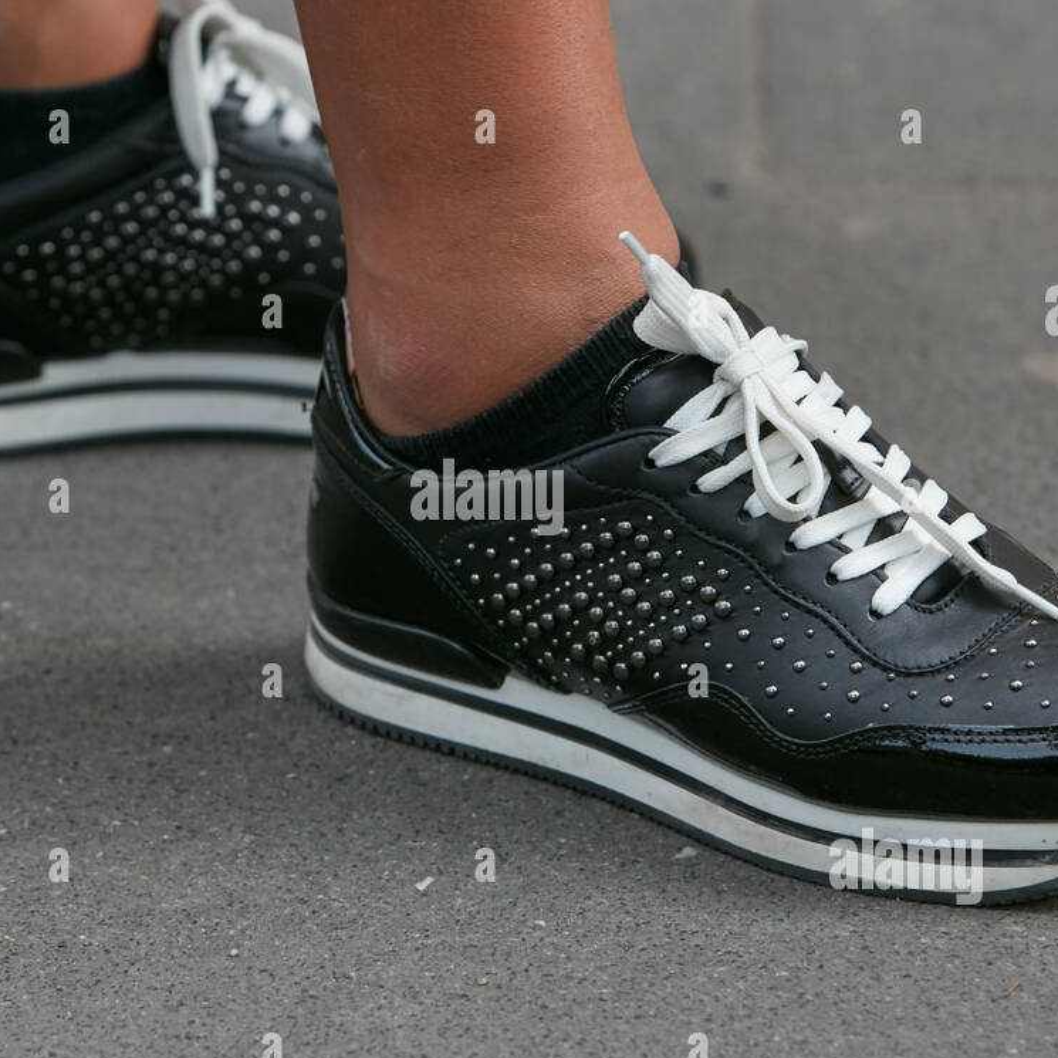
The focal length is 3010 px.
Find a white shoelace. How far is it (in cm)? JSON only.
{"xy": [795, 450], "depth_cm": 78.4}
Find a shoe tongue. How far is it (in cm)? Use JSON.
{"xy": [689, 377], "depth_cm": 78.7}
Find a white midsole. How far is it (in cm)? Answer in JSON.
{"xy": [683, 761], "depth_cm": 79.8}
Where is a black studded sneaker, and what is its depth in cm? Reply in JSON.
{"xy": [757, 628], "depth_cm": 78.1}
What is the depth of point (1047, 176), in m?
1.253
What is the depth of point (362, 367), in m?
0.829
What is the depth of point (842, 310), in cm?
114.7
